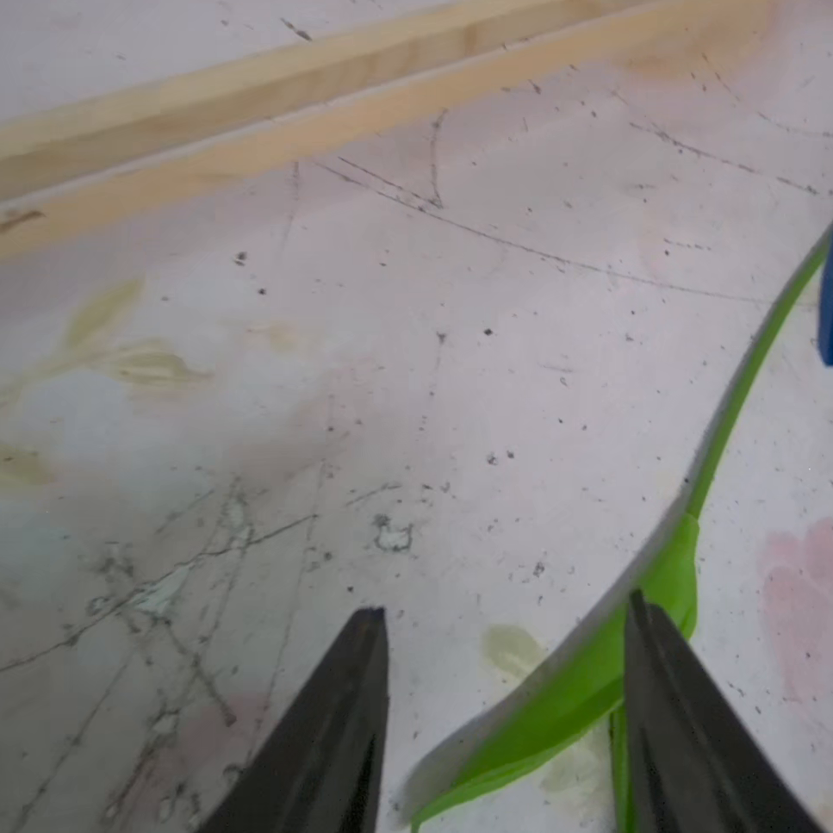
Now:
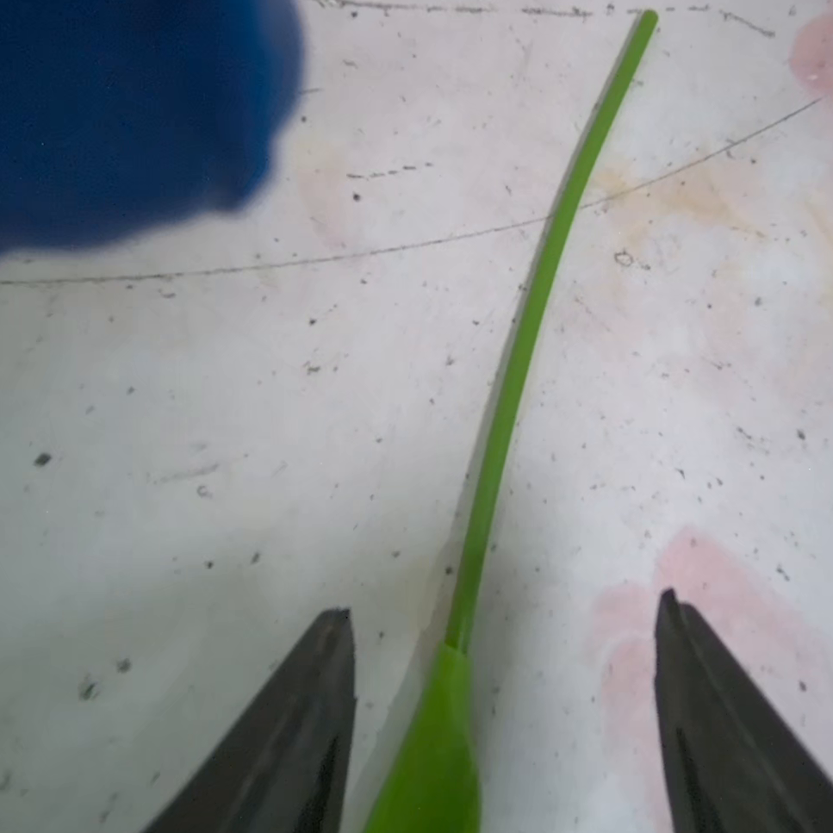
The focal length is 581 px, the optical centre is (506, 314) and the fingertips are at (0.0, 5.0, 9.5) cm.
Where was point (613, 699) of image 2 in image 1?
[769, 597]
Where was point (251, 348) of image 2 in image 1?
[599, 315]
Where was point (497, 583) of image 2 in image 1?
[713, 499]
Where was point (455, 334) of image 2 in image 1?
[709, 349]
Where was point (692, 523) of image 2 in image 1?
out of view
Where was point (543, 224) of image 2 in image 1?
[770, 306]
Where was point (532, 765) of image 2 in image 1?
[716, 612]
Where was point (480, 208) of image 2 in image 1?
[735, 284]
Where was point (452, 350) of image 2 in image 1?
[707, 357]
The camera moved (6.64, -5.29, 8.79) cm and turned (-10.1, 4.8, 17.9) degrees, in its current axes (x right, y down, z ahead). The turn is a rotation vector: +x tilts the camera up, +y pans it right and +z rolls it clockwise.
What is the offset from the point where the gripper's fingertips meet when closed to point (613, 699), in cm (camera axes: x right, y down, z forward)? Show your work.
Match in image 1: (769, 597)
Lens distortion: small
With the camera's turn undone = (769, 597) rotated by (10.1, -4.8, -17.9) degrees = (753, 396)
Parallax in y = 396 - 699 = -303 px
Pixels from centre = 396 - 314 = 82 px
Depth = (focal length * move down - pixels from centre * move ahead) / parallax = (581 * (-5.29) - 82 * 8.79) / (-303) = (-3073.49 - 720.78) / (-303) = -3794.27 / (-303) = 12.5 cm
Right of the camera ≈ 2.3 cm
Down from the camera ≈ 7.8 cm
Offset = (right, down, depth) - fingertips = (2.3, 7.8, 12.5) - (0.0, 5.0, 9.5) = (2.3, 2.8, 3.0) cm
Between the fingers? no
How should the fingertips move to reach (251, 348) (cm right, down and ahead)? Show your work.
Match in image 1: (599, 315)
Lens distortion: small
With the camera's turn undone = (599, 315) rotated by (10.1, -4.8, -17.9) degrees = (531, 192)
Parallax in x = 531 - 251 = 280 px
Pixels from centre = 531 - 506 = 25 px
Depth = (focal length * move right - pixels from centre * move ahead) / parallax = (581 * 6.64 - 25 * 8.79) / 280 = (3857.84 - 219.75) / 280 = 3638.09 / 280 = 13.0 cm
Right of the camera = (x - centre x) * depth / focal length = (251 - 506) * 13.0 / 581 = -5.7 cm
Down from the camera = (y - centre y) * depth / focal length = (348 - 314) * 13.0 / 581 = 0.8 cm
Offset = (right, down, depth) - fingertips = (-5.7, 0.8, 13.0) - (0.0, 5.0, 9.5) = (-5.7, -4.2, 3.5) cm
Between the fingers? no
